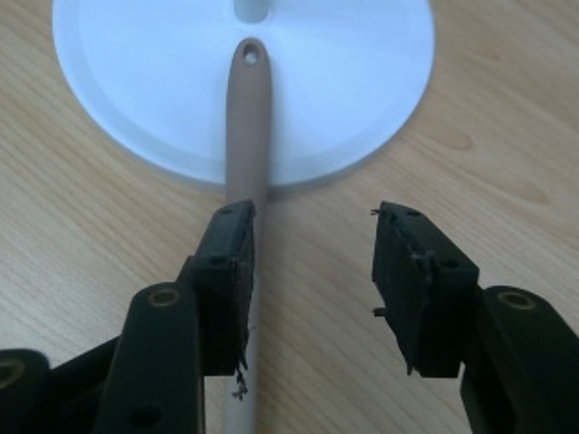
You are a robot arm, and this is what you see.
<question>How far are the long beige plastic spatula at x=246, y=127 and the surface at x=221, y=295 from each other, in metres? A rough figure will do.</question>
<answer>Approximately 0.12 m.</answer>
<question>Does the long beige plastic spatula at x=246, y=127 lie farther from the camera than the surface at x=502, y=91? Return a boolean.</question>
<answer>False</answer>
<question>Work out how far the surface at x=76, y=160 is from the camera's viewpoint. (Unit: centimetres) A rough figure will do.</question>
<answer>Approximately 19 cm.</answer>
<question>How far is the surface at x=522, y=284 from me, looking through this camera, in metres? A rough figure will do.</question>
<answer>Approximately 0.20 m.</answer>
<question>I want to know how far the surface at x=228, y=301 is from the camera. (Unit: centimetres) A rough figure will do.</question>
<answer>Approximately 8 cm.</answer>
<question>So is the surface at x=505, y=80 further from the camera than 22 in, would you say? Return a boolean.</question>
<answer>False</answer>
